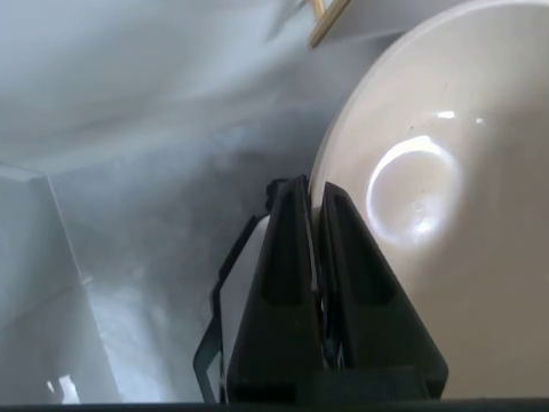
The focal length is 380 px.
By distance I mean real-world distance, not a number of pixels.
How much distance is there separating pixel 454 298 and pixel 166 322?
0.703 meters

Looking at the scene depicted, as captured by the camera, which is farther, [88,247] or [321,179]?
[88,247]

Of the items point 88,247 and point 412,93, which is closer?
point 412,93

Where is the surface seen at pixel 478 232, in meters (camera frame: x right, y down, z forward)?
(0.092, 0.012, 0.163)

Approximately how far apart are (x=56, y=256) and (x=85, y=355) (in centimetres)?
17.8

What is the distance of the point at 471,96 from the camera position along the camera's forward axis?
0.143 m

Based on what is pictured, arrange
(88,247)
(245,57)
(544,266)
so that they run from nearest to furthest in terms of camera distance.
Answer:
(544,266), (245,57), (88,247)

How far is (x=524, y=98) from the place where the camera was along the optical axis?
14.1 centimetres

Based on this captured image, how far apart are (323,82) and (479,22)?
0.479 m

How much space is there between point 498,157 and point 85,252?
0.738m

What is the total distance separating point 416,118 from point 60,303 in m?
0.648

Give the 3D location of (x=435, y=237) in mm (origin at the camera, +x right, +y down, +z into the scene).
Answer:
(72, 14, 165)

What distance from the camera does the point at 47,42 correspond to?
0.212 meters

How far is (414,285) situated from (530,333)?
4.8cm

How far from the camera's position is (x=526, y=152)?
0.498 feet

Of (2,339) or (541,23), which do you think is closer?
(541,23)

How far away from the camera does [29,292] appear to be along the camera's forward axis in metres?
0.531

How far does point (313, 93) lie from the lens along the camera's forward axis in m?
0.635

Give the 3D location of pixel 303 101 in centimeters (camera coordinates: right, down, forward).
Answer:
(5.4, -19.2, 68.4)

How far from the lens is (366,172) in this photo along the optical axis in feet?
0.498

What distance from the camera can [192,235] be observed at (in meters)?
0.767

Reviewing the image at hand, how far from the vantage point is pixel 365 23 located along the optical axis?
0.371 metres

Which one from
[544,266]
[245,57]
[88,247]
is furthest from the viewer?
[88,247]
